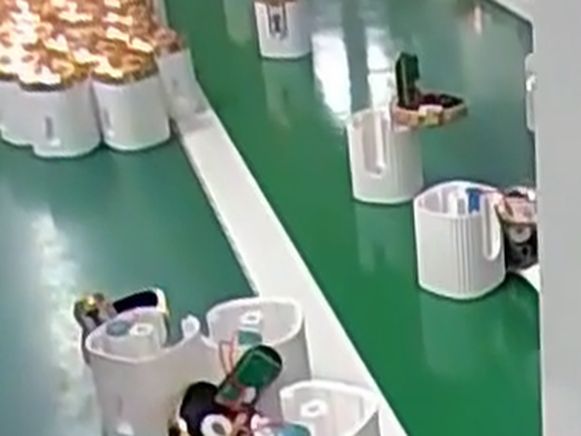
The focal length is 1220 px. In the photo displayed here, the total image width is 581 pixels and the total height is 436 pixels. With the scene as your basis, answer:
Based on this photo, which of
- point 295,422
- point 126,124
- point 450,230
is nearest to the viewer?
point 295,422

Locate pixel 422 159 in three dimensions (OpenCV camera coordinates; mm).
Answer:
(108, -48, 1002)

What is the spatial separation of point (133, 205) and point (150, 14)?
0.281 meters

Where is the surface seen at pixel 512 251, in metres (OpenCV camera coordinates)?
(0.160, 0.024, 0.874)

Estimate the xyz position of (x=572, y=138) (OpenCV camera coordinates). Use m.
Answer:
(0.286, -0.083, 1.228)

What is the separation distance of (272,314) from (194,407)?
0.075 m

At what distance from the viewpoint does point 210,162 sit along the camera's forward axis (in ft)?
3.839

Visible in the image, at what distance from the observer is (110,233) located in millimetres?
1207

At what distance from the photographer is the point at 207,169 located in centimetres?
116.2

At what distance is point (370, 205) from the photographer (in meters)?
1.026

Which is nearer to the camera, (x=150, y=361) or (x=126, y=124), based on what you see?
(x=150, y=361)

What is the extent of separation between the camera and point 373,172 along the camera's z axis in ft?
3.331

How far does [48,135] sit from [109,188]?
2.89 inches

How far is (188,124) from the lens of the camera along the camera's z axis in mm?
1268

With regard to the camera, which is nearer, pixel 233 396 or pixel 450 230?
pixel 233 396

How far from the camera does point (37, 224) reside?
1264mm

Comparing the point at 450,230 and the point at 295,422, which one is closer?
the point at 295,422

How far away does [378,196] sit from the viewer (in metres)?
1.013

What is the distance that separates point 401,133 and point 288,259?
13.7cm

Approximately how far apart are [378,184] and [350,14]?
917 mm

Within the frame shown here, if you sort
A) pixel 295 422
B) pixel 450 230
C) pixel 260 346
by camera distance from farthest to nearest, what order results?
pixel 450 230, pixel 260 346, pixel 295 422

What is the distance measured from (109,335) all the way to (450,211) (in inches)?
10.11

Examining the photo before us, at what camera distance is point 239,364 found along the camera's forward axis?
0.668 m
